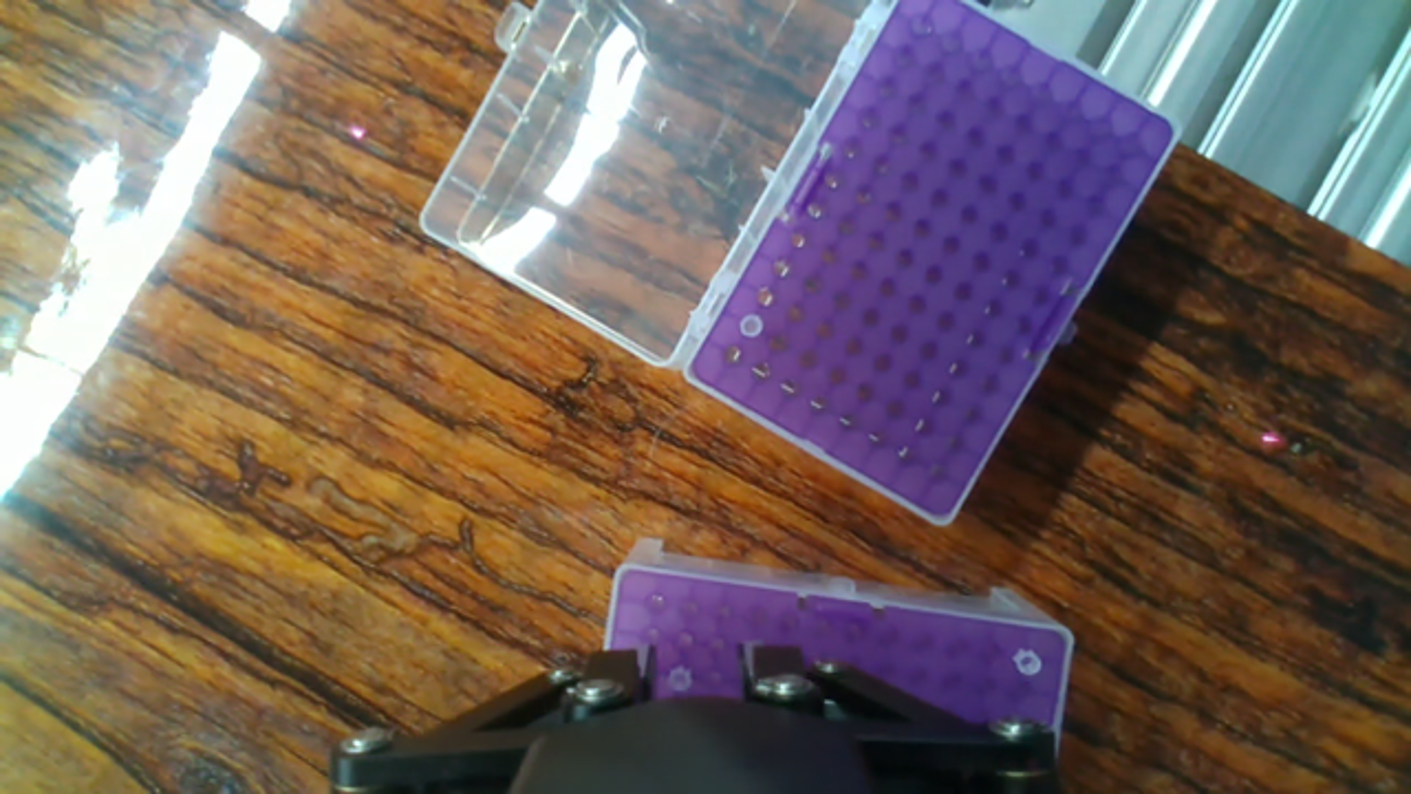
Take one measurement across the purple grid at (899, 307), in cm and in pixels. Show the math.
Physical size ≈ 11.8 cm
Endpoints: (817, 449), (1047, 55)
Size in pixels = √((1047 − 817)² + (449 − 55)²) = 456 px
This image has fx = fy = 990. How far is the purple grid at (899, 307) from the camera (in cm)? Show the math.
Distance from the camera = focal length × physical size ÷ size in pixels = 990 × 11.8 ÷ 456 = 25.6 cm
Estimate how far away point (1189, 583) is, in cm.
30.7
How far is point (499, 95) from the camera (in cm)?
29.6
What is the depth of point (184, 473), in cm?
30.9
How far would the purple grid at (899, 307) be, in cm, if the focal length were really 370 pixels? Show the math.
Distance from the camera = focal length × physical size ÷ size in pixels = 370 × 11.8 ÷ 456 = 9.6 cm
